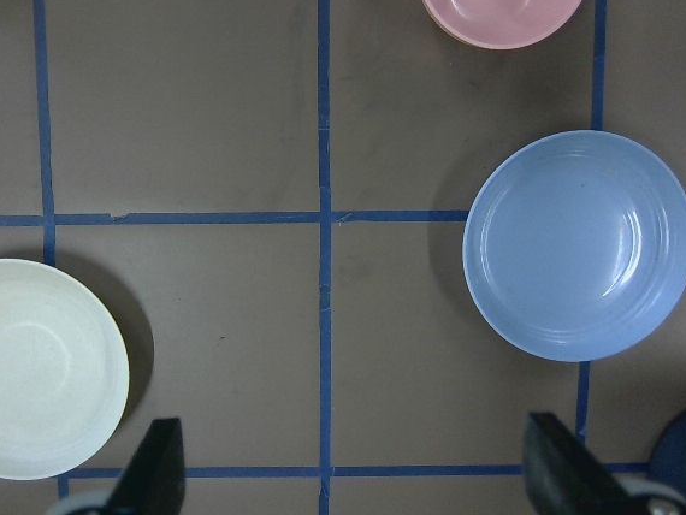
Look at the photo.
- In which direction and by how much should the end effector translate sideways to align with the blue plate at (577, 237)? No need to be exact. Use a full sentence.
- The lateral offset of the blue plate at (577, 237) from the gripper fingertips is 0.23 meters right.
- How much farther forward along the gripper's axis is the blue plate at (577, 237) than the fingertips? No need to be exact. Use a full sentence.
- Looking down the gripper's axis, the fingertips are behind the blue plate at (577, 237) by 0.34 meters.
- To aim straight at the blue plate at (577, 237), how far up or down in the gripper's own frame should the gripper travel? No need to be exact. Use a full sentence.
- In end-effector coordinates, the vertical delta from the gripper's pointing axis to the blue plate at (577, 237) is 0.01 meters up.
